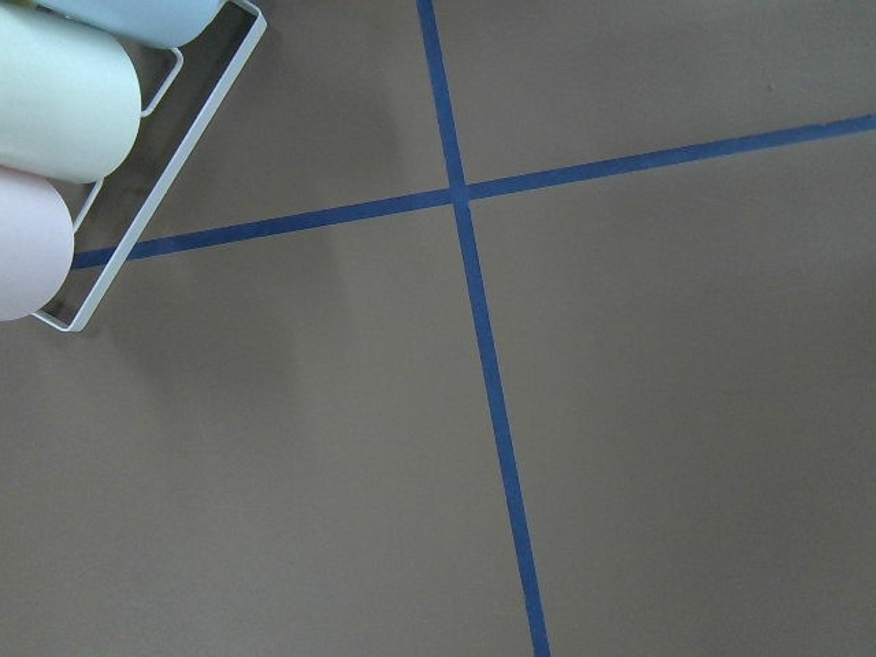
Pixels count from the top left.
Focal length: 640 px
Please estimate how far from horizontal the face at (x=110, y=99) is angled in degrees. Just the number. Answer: 53
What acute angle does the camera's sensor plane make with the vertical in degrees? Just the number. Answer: 89
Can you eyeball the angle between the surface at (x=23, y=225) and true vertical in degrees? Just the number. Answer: 26
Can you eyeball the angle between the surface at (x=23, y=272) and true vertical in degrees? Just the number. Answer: 21
